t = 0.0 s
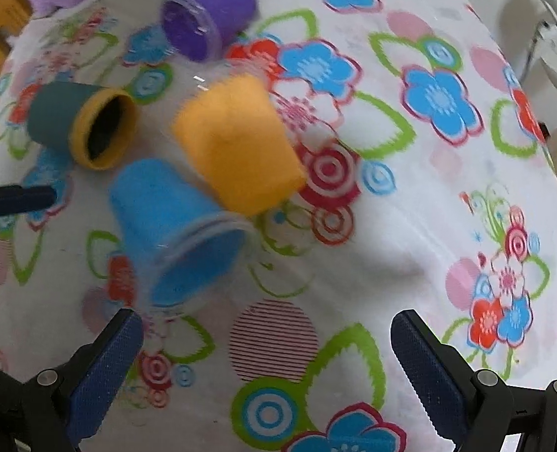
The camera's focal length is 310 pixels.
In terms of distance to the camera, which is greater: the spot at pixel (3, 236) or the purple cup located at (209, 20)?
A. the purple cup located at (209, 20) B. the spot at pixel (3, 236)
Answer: B.
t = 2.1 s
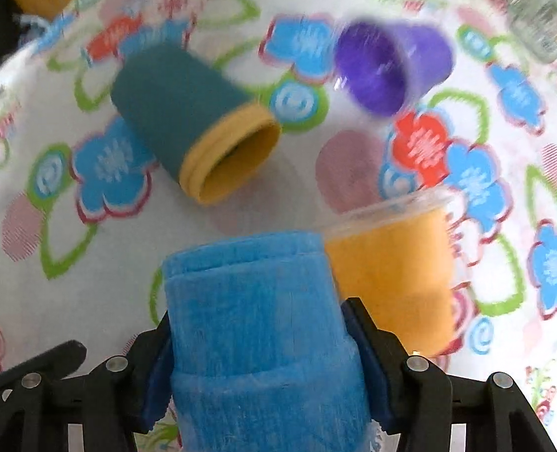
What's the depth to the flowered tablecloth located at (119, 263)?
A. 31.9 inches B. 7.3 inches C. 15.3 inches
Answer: B.
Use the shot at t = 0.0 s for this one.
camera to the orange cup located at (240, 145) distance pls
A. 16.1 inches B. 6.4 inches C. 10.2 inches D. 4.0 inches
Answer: B.
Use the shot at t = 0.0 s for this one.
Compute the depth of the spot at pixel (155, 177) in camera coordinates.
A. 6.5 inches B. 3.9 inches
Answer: A.
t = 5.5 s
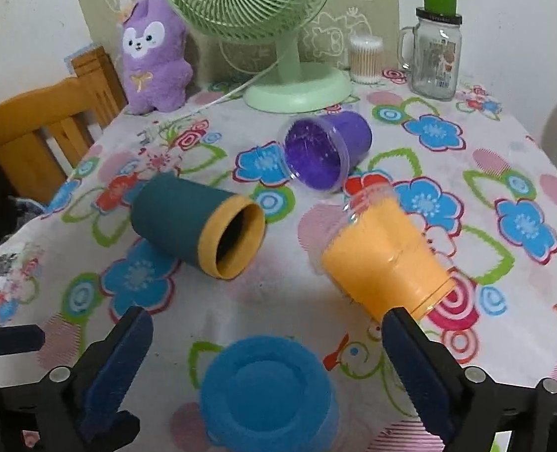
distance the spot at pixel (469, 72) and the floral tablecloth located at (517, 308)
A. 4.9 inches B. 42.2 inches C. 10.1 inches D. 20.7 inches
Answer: D.
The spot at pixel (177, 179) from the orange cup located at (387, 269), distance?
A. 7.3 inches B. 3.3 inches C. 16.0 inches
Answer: A.
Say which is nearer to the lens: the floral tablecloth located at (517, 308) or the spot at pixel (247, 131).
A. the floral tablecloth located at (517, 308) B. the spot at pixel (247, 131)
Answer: A.
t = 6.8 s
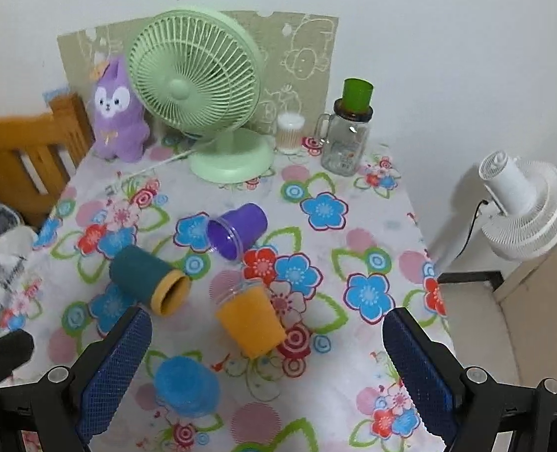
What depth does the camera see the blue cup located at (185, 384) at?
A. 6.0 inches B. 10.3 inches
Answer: B.
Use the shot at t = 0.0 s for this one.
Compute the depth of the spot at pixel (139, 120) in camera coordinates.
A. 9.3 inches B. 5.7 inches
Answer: A.
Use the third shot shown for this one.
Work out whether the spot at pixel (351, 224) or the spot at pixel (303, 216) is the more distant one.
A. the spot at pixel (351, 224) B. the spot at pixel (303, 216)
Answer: B.
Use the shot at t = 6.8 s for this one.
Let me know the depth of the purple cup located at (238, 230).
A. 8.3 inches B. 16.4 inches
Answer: B.
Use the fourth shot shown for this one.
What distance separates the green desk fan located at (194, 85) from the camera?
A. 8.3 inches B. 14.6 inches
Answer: B.
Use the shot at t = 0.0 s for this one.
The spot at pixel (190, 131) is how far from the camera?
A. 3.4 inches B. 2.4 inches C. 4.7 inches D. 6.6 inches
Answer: D.
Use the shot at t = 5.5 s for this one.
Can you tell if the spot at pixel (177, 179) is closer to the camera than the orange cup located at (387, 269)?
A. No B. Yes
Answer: A.
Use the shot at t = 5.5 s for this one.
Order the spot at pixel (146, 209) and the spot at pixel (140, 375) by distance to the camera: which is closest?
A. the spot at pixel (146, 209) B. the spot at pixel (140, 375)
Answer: B.
